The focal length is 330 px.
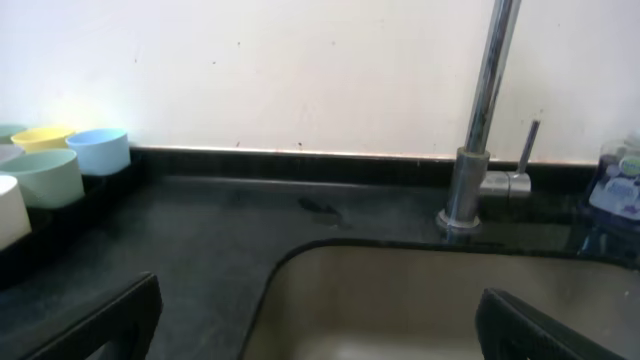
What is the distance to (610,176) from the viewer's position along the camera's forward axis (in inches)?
15.82

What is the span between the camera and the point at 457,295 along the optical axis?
40.0 centimetres

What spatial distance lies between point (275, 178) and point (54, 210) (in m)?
0.281

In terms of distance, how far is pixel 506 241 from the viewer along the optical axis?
387 millimetres

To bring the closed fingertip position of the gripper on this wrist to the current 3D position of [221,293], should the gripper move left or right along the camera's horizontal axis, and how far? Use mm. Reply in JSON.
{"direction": "left", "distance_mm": 95}

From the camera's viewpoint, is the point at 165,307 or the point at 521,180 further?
the point at 521,180

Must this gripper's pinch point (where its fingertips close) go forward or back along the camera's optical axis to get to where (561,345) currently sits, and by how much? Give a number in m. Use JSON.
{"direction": "back", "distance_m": 0.033}

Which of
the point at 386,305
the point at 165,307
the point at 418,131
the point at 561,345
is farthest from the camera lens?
the point at 418,131

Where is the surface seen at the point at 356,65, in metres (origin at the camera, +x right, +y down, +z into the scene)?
(0.053, -0.162, 0.450)

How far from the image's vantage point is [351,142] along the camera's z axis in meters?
0.499

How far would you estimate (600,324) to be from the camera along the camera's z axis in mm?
377

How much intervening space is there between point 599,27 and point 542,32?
65 millimetres

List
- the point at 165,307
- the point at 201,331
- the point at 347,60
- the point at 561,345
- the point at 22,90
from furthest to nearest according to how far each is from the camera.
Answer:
the point at 22,90
the point at 347,60
the point at 165,307
the point at 201,331
the point at 561,345

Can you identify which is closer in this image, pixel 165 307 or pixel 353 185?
pixel 165 307

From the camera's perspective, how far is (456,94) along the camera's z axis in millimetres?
453

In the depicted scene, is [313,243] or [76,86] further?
[76,86]

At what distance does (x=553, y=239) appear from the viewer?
1.275 feet

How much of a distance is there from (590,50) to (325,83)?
343 mm

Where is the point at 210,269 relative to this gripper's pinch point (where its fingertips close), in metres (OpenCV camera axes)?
(-0.116, 0.058, 0.253)

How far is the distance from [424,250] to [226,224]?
0.249 meters

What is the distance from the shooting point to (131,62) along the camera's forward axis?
0.480 m

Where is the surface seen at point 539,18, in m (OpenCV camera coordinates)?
(0.277, -0.206, 0.407)

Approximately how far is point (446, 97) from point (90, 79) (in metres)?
0.532

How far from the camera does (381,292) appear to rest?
0.410 metres

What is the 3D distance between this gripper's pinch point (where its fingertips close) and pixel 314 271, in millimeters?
303

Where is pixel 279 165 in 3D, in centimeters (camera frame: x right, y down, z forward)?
(-6.1, -2.8, 51.2)

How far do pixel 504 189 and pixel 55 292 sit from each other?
49.6cm
